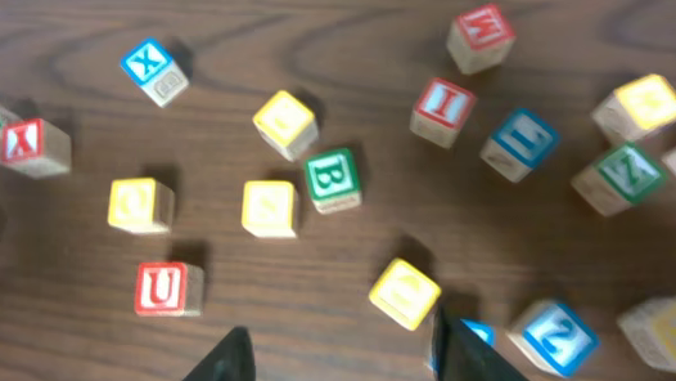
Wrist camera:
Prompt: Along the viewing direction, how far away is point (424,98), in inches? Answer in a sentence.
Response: Along the camera's viewing axis, point (424,98) is 10.7 in out.

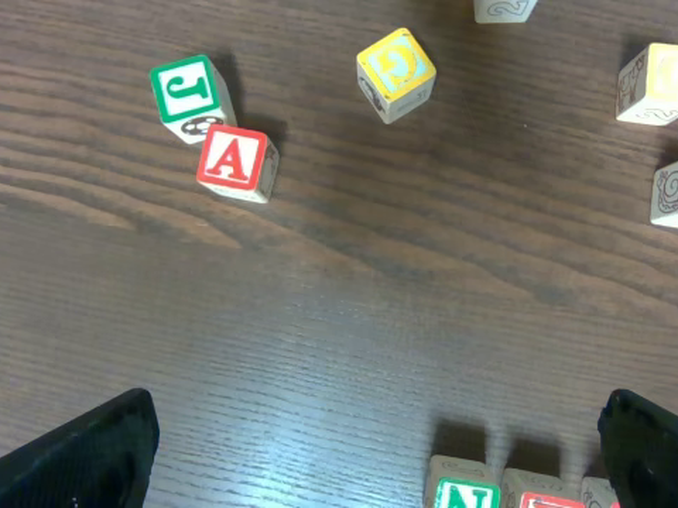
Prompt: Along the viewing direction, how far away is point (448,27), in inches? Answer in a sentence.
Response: Along the camera's viewing axis, point (448,27) is 10.1 in out.

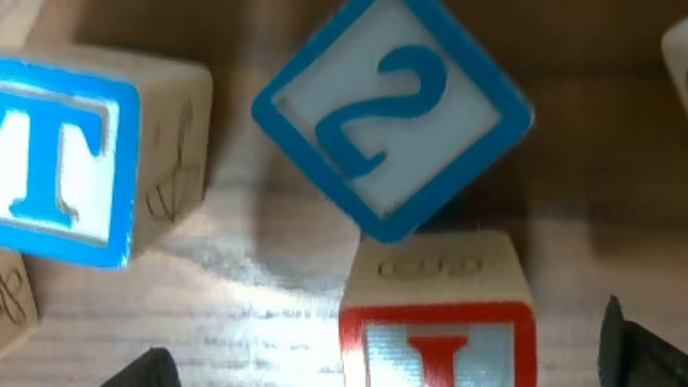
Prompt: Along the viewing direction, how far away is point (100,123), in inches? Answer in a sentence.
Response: Along the camera's viewing axis, point (100,123) is 3.4 in out.

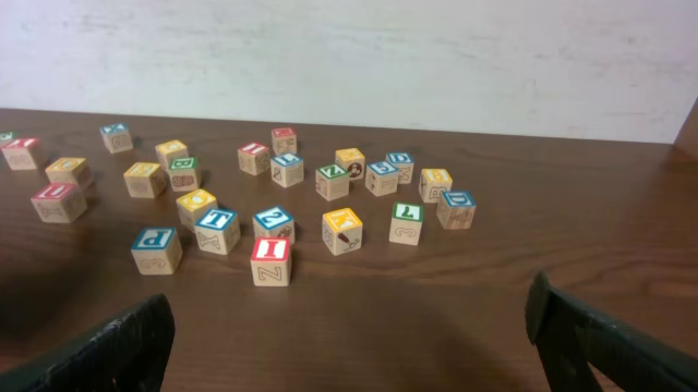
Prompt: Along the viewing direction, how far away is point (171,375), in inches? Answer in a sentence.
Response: Along the camera's viewing axis, point (171,375) is 9.3 in out.

